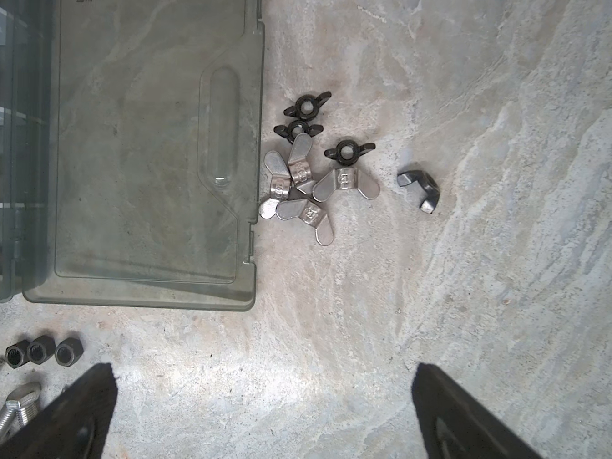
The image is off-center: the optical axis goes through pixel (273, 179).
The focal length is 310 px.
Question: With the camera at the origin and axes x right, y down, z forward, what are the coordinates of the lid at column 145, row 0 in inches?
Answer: (-4.3, -6.9, 11.2)

